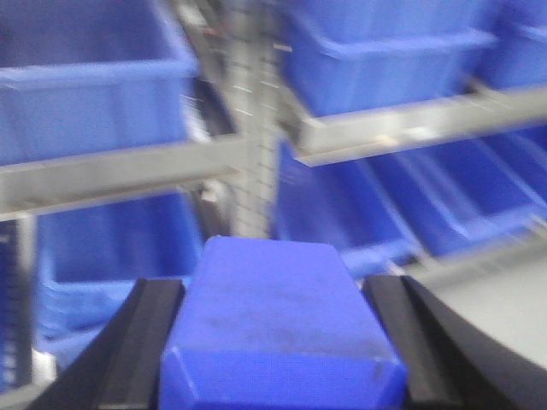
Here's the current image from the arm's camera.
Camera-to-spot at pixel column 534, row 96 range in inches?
41.2
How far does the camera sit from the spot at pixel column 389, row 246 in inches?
47.5
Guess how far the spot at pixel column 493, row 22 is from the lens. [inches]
37.0
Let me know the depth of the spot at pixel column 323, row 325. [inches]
3.6
